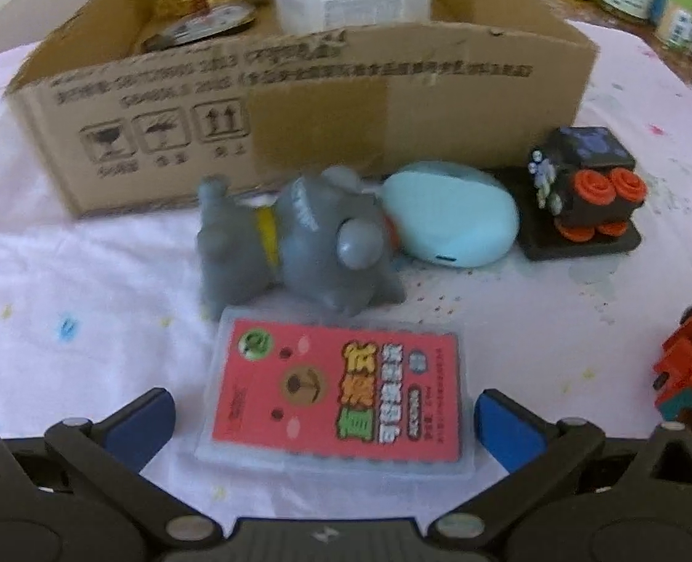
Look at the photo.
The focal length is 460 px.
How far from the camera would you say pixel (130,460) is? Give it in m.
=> 0.103 metres.
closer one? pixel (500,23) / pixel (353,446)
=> Pixel (353,446).
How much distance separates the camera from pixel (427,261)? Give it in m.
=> 0.181 metres.
